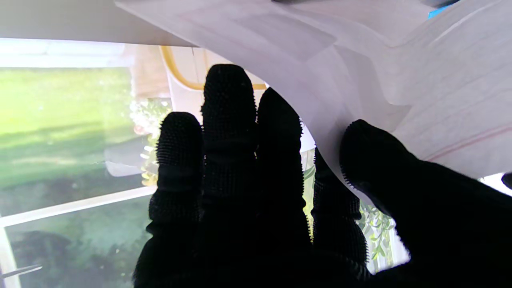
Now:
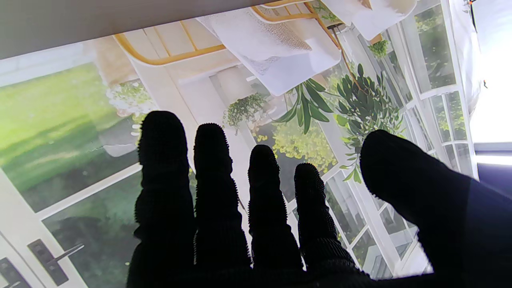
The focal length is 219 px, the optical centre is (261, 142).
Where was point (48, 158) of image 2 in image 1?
[40, 158]
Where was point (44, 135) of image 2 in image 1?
[45, 131]
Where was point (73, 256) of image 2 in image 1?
[24, 277]
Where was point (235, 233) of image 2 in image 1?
on the gripper
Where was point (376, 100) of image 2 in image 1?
hidden
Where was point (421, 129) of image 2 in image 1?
hidden
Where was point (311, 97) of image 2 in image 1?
hidden
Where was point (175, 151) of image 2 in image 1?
on the gripper
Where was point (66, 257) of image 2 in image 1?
[16, 275]
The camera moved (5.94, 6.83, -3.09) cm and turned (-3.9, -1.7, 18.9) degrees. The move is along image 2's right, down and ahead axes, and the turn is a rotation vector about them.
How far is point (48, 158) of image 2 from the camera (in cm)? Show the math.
In image 1: (40, 158)
Lens distortion: small
Without the rotation = (40, 158) rotated by (3.9, 1.7, -18.9) degrees = (69, 210)
Shift in y = 210 - 158 = 52 px
Pixels from centre = 210 - 142 = 68 px
Depth = (focal length * move down - pixels from centre * move ahead) / shift = (219 * 6.83 - 68 * (-3.09)) / 52 = (1495.77 - (-210.12)) / 52 = 1705.89 / 52 = 32.8 cm
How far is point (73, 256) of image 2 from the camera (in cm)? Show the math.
In image 1: (24, 277)
Lens distortion: too large to triangulate
Depth by eye: about 32.5 cm
